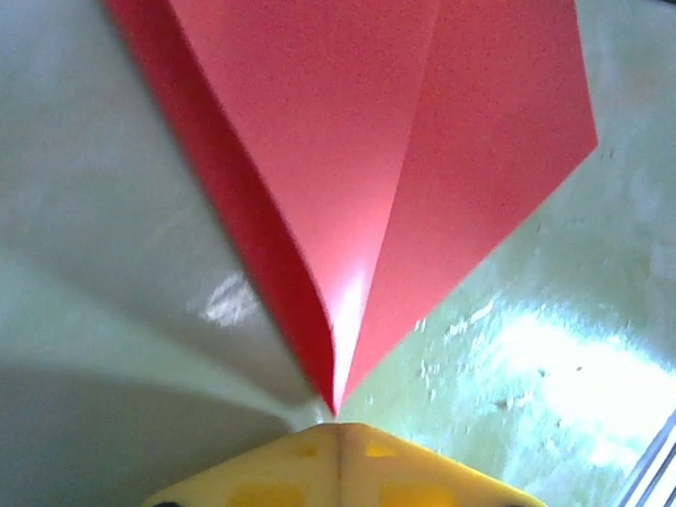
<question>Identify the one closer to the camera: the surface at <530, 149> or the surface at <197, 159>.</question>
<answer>the surface at <197, 159></answer>
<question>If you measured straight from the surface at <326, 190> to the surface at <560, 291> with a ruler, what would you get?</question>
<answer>87 millimeters</answer>
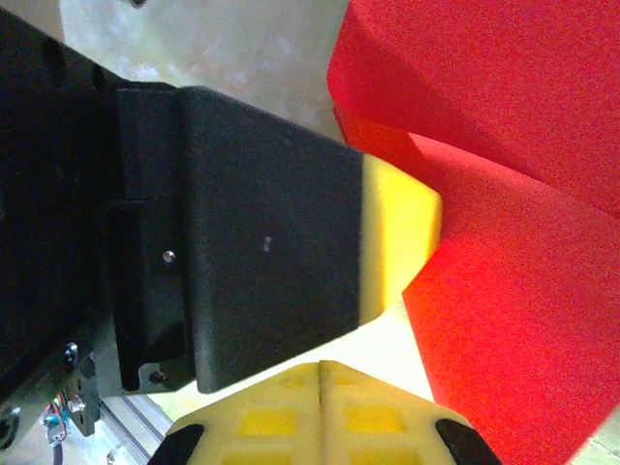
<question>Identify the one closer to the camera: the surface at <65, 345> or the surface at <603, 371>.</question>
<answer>the surface at <65, 345></answer>
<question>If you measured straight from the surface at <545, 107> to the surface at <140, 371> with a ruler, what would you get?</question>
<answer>106 millimeters</answer>
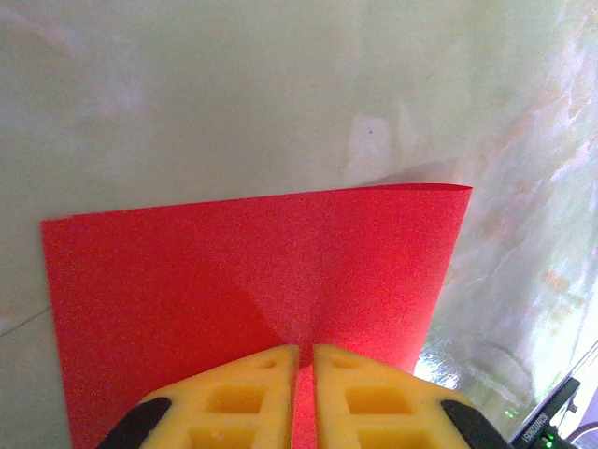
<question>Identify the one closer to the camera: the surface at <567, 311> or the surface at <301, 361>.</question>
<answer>the surface at <301, 361></answer>
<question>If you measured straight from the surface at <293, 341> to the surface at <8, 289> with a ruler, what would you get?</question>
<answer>57 millimeters</answer>
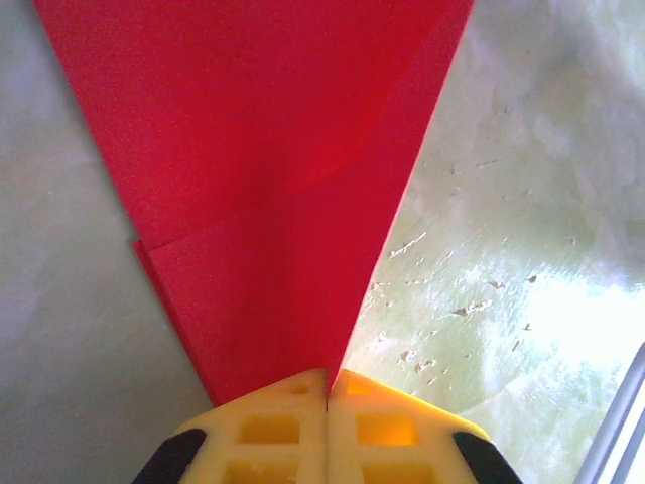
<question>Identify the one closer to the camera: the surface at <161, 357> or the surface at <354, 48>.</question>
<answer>the surface at <161, 357></answer>
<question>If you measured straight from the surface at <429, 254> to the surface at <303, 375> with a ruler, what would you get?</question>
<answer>58 millimeters</answer>
